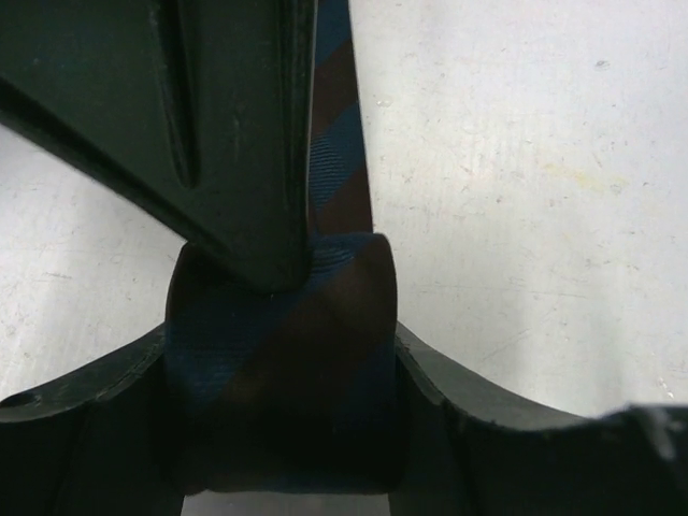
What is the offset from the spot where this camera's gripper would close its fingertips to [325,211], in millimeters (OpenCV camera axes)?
(11, -35, 13)

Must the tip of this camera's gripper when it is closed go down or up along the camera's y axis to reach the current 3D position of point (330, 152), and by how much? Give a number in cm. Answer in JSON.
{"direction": "up", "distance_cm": 5.7}

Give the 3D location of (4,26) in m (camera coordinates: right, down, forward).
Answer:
(-0.052, -0.035, 0.066)

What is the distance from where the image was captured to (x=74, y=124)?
0.076m

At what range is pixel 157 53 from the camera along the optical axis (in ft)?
0.226

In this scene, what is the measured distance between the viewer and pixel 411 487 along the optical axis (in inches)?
3.51

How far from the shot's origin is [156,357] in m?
0.095

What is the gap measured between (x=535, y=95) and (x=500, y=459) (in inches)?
6.68

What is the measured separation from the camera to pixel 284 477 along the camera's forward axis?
0.310 feet

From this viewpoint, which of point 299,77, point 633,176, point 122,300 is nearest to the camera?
point 299,77

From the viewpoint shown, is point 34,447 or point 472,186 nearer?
point 34,447

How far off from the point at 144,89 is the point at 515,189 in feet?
0.449

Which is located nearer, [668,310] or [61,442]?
[61,442]

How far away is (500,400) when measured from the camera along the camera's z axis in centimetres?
7.8

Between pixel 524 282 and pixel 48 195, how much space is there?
0.173m

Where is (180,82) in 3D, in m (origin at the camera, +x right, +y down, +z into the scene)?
(-0.026, -0.028, 0.072)

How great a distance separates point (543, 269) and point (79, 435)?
14.8cm

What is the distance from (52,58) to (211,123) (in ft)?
0.087

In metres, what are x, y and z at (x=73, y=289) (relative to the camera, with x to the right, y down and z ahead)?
(-0.094, 0.011, 0.154)

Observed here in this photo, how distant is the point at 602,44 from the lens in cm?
19.5

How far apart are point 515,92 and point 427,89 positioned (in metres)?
0.034

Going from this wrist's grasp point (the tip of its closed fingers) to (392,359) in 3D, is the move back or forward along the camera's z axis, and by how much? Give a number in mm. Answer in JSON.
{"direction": "back", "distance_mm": 46}

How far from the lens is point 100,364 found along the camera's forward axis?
8.9cm

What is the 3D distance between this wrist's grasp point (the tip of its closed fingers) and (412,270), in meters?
0.046

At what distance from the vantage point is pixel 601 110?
18.5 cm

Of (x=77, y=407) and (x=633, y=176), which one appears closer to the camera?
(x=77, y=407)

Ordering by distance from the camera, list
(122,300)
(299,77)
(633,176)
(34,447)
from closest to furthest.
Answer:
(34,447)
(299,77)
(122,300)
(633,176)
